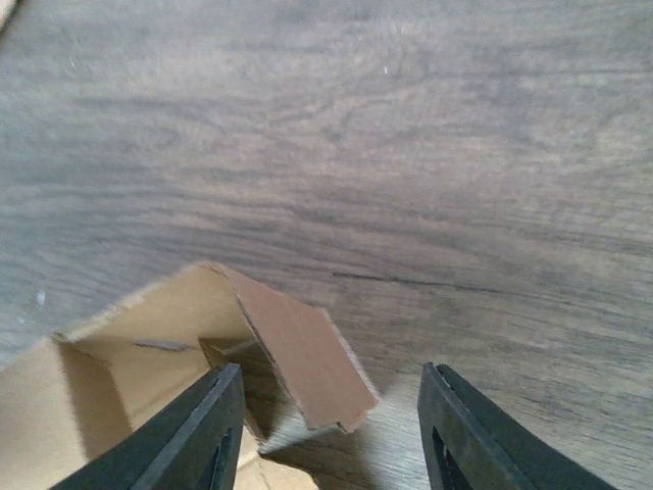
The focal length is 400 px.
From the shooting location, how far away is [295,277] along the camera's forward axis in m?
0.199

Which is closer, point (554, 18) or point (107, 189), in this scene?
point (554, 18)

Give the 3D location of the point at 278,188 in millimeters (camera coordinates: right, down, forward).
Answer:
(-25, -31, 218)

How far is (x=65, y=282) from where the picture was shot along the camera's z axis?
0.799ft

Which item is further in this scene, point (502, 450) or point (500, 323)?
point (500, 323)

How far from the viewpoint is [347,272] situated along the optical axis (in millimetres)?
192

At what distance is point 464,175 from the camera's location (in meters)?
0.189

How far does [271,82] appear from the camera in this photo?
0.242m

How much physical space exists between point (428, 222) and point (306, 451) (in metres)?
0.117

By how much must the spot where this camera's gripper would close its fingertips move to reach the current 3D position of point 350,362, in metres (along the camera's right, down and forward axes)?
(0.010, 0.018, 0.081)

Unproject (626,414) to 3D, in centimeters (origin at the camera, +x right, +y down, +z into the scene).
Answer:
(11.1, 6.2, 14.4)

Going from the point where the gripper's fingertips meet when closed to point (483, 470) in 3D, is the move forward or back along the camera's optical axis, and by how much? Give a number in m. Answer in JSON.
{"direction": "back", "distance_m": 0.036}

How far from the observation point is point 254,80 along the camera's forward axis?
0.811 feet

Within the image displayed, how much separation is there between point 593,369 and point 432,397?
0.105m

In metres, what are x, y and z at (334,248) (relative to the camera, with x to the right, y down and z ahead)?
(0.005, 0.002, 0.198)

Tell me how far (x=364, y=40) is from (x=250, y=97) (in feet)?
0.249

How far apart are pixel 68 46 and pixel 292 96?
218mm

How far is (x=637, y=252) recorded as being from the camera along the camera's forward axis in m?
0.158

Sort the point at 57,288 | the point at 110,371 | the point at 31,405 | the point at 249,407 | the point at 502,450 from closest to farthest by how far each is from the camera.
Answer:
the point at 502,450, the point at 31,405, the point at 110,371, the point at 249,407, the point at 57,288

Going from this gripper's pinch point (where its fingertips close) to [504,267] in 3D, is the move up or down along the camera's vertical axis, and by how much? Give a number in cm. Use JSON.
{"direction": "up", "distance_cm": 2.4}

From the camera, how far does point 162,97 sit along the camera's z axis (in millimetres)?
267

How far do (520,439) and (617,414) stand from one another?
0.120 meters

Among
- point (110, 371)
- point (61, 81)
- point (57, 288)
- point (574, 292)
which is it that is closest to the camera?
point (110, 371)

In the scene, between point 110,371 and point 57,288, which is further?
point 57,288

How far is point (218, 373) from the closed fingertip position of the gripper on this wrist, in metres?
0.027

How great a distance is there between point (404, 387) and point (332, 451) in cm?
4.2

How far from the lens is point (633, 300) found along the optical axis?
0.505 feet
